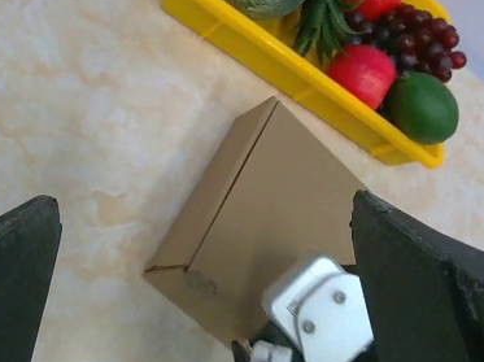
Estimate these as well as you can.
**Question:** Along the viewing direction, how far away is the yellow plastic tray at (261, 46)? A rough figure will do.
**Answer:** 473 mm

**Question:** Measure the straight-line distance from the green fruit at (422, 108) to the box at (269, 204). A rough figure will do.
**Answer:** 217 mm

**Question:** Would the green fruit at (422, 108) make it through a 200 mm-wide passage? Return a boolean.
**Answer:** True

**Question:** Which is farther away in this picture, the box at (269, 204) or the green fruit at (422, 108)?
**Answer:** The green fruit

